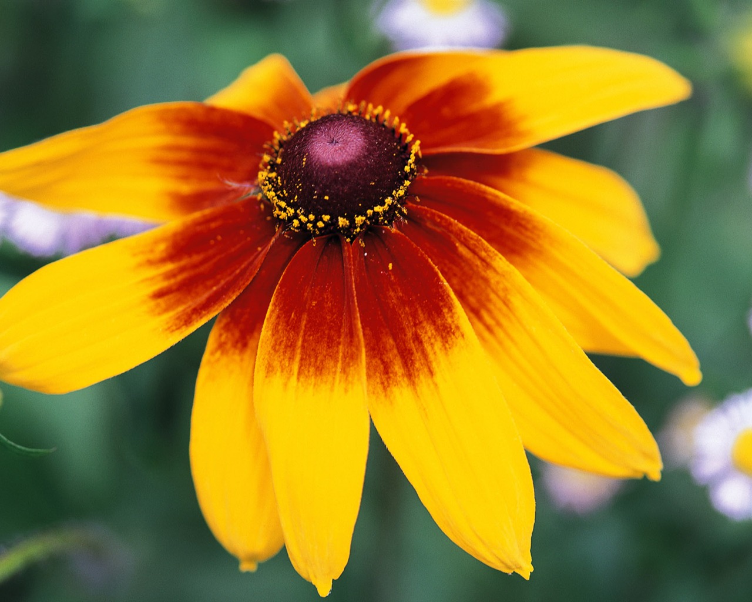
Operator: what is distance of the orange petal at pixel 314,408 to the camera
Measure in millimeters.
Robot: 135 millimeters
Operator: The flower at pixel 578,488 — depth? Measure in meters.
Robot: 0.213 meters
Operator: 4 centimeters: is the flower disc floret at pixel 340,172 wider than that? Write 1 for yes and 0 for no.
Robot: 0
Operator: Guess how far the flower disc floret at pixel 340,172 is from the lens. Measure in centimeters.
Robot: 14.1 centimeters
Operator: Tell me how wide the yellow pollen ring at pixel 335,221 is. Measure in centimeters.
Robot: 2.0 centimeters
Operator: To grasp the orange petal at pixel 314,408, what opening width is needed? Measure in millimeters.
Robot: 12 millimeters
